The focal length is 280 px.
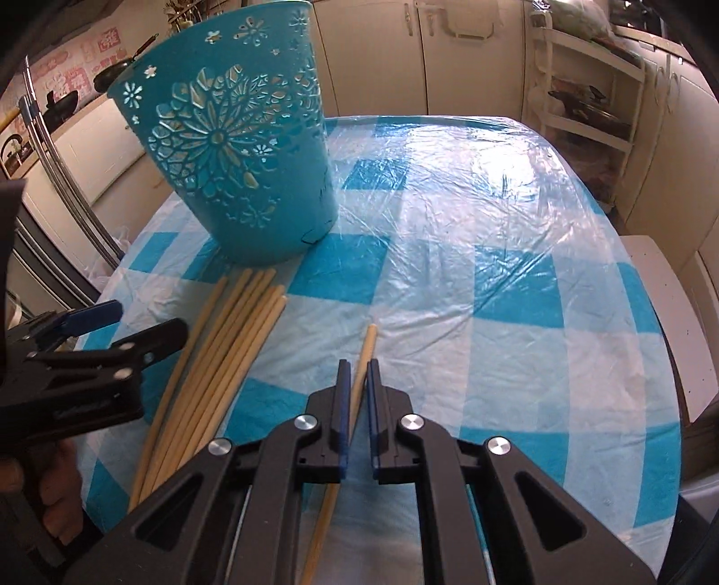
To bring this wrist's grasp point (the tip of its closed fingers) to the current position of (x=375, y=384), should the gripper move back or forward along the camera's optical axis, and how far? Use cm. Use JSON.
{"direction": "back", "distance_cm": 2.8}

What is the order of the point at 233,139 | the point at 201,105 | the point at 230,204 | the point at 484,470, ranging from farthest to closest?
1. the point at 230,204
2. the point at 233,139
3. the point at 201,105
4. the point at 484,470

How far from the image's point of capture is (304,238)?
7.19 inches

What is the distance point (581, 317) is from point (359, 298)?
0.135 m

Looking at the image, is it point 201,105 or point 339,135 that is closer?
point 201,105

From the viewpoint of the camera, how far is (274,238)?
17.0 centimetres

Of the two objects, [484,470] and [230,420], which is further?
[230,420]

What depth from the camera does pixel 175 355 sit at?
0.505 ft

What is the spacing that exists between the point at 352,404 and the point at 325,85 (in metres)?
1.196

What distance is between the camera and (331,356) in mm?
142

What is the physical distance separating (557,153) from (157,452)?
0.445m

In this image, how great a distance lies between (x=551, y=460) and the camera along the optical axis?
8.7cm

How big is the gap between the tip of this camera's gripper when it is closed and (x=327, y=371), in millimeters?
19

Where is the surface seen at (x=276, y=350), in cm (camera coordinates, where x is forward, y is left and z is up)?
(14.9, 4.7, -2.7)

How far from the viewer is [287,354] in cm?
14.6

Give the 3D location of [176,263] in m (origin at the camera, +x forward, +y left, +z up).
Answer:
(0.213, 0.169, 0.037)

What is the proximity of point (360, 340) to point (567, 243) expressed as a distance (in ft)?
0.529

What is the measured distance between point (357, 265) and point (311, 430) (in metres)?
0.120

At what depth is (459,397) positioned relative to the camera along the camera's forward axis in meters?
0.117

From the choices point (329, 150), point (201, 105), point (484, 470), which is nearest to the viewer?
point (484, 470)

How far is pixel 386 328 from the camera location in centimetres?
14.6

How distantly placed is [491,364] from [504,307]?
35 mm

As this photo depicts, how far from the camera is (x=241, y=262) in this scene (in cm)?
18.7

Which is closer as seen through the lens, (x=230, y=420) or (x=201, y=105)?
(x=201, y=105)

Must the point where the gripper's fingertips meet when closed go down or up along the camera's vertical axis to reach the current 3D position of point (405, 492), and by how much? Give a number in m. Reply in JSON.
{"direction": "down", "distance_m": 0.043}

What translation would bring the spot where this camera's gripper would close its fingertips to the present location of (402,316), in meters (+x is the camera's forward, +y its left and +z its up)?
(0.019, -0.022, 0.029)

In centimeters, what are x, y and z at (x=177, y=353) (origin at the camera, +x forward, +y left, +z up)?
(15.4, 12.3, -3.4)
